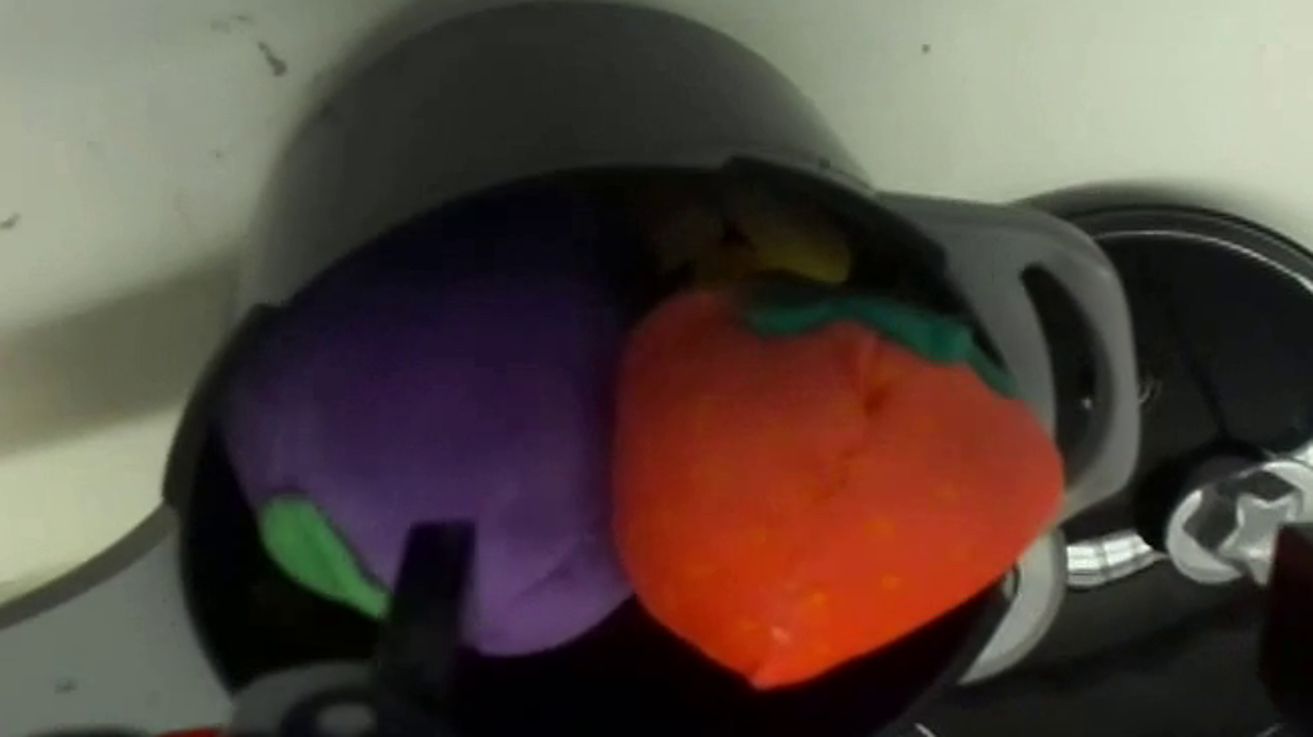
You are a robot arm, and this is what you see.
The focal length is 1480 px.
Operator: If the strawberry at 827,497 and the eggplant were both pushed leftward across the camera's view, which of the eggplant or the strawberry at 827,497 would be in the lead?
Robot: the eggplant
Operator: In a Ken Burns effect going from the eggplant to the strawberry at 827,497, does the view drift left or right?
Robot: right
